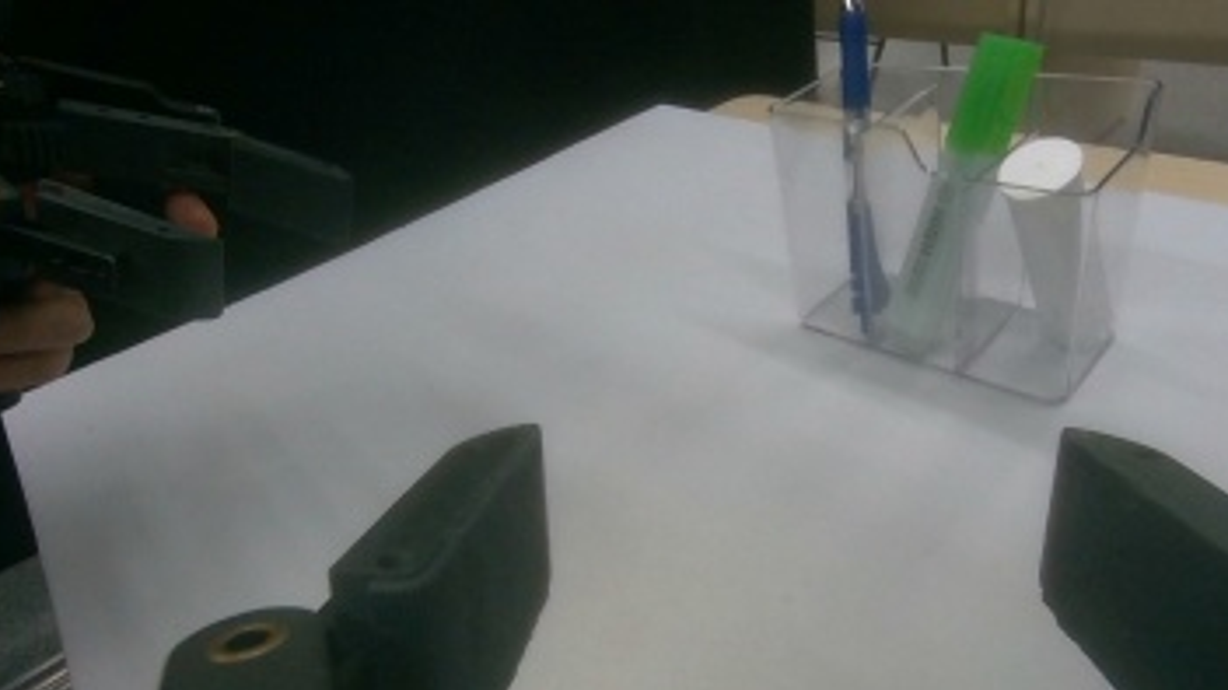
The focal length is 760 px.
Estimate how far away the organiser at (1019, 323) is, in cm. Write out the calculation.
True size ≈ 13.3 cm
Edge pixels: (781, 187), (1129, 245)
Size in pixels = sqrt((1129 - 781)^2 + (245 - 187)^2) = 353 px
Depth = focal length * true size / size in pixels = 760 * 13.3 / 353 = 28.6 cm
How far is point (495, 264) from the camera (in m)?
0.47
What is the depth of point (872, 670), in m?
0.22
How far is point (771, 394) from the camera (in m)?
0.33
